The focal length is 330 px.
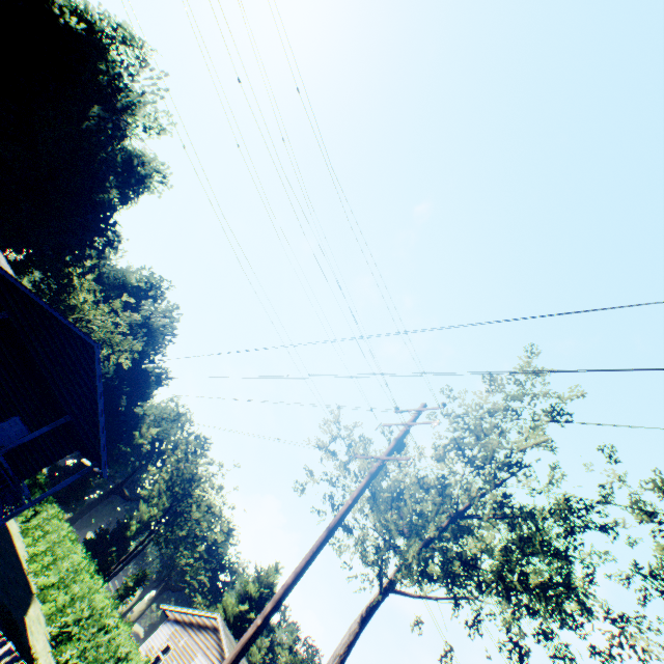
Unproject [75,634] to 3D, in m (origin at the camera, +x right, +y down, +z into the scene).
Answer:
(-11.33, 13.34, 14.65)

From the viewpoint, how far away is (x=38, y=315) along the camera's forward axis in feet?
47.2

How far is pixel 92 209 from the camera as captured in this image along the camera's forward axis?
47.9m

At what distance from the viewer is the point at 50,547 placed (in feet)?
71.7

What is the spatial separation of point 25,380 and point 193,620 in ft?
75.4

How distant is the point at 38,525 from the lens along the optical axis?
2541 cm

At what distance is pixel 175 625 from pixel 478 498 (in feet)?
89.5

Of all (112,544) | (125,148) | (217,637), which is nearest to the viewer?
(217,637)

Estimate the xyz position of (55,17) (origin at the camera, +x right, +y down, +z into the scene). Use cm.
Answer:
(-2969, -3382, 3566)

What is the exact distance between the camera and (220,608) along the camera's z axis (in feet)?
193

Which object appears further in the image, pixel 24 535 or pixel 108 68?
pixel 108 68

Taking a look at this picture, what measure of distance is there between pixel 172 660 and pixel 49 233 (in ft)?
174

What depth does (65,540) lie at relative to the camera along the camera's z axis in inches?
874

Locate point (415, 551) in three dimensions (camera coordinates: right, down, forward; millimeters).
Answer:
(3657, 9609, 14539)

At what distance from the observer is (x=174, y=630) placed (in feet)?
86.4

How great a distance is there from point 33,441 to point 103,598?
8.66m

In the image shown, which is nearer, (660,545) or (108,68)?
(660,545)

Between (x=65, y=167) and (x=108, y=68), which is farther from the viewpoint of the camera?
(x=108, y=68)

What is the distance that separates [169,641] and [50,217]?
4901cm

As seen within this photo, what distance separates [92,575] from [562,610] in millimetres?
23213

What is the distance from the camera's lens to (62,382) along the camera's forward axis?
14.7 m

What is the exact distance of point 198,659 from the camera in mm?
23547

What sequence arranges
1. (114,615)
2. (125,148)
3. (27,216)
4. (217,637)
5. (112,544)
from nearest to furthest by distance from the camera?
1. (114,615)
2. (217,637)
3. (27,216)
4. (125,148)
5. (112,544)
